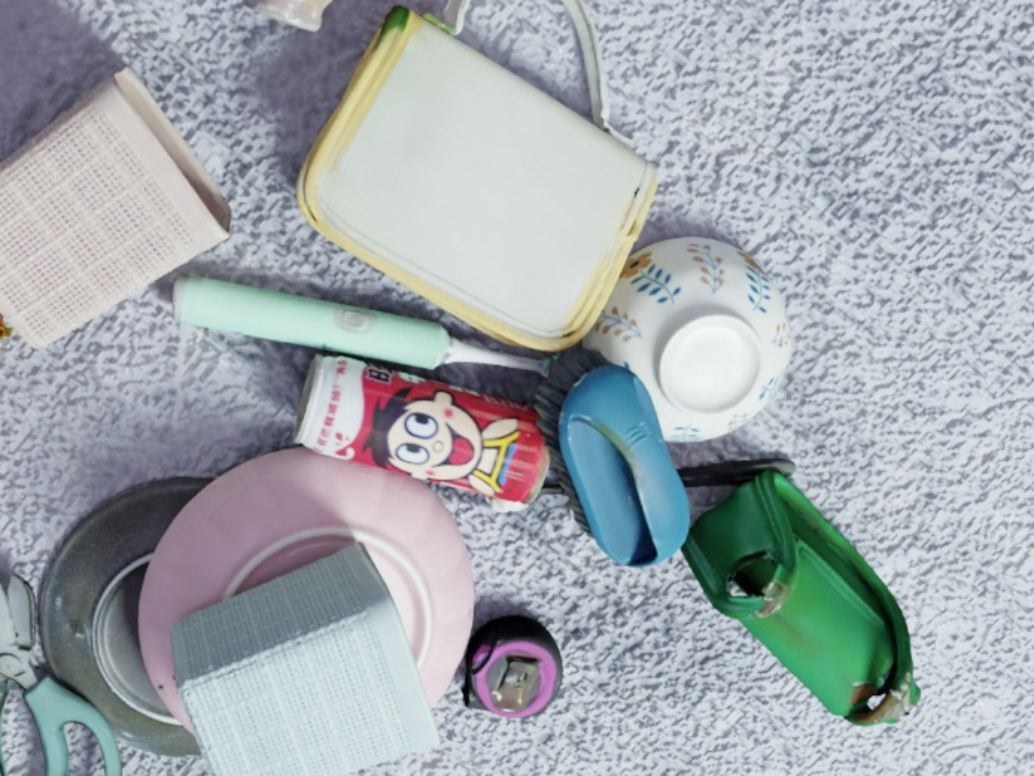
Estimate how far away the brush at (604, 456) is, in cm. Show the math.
Opposite edges: (574, 346), (657, 564)
True size across the line of sight ≈ 12.1 cm
Apparent size = √((657 − 574)² + (564 − 346)²) = 233 px
Focal length ≈ 1370 px
Distance = focal length × true size / apparent size = 1370 × 12.1 / 233 = 71.1 cm
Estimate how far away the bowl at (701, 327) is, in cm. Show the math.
Opposite edges: (630, 256), (763, 408)
True size across the line of sight ≈ 10.8 cm
Apparent size = √((763 − 630)² + (408 − 256)²) = 202 px
Distance = focal length × true size / apparent size = 1370 × 10.8 / 202 = 73.2 cm
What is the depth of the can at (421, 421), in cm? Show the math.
Opposite edges: (301, 396), (549, 463)
True size across the line of sight ≈ 13.8 cm
Apparent size = √((549 − 301)² + (463 − 396)²) = 257 px
Distance = focal length × true size / apparent size = 1370 × 13.8 / 257 = 73.6 cm
